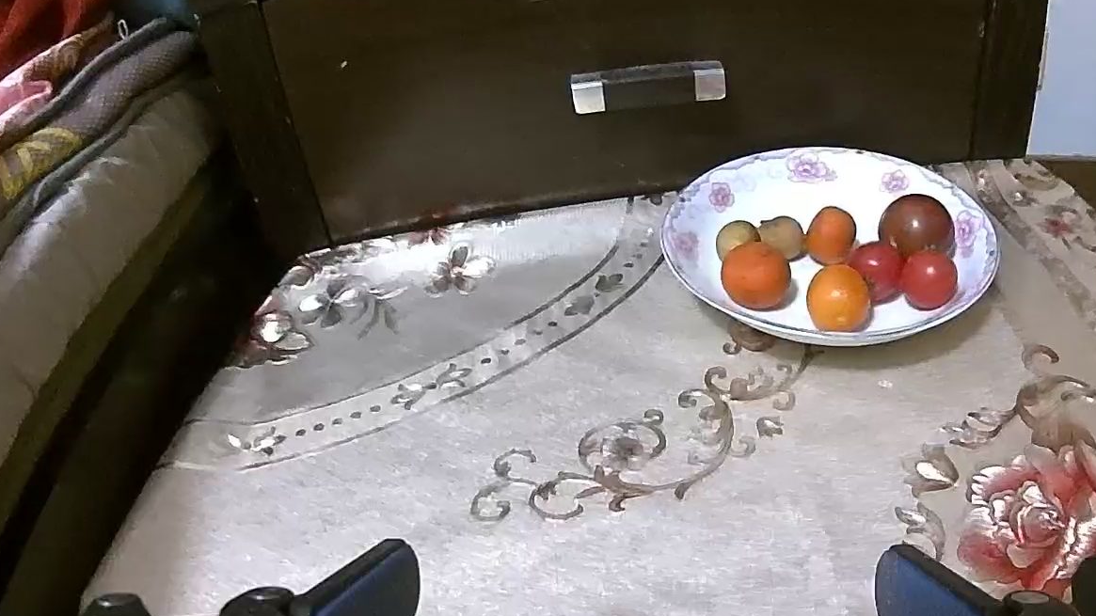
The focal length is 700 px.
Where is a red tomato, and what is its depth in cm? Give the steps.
Pixel: (878, 260)
Opposite edges: (863, 243), (897, 292)
Span in pixels = sqrt((897 - 863)^2 + (292 - 243)^2) = 60 px
Actual span ≈ 3.0 cm
Depth = focal length * actual span / span in pixels = 700 * 3.0 / 60 = 35.0 cm
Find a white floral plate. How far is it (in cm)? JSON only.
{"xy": [753, 189], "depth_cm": 41.9}
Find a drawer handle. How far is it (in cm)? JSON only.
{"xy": [632, 86], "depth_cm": 38.1}
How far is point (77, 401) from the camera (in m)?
0.258
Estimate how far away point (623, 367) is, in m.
0.348
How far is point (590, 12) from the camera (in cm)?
36.4
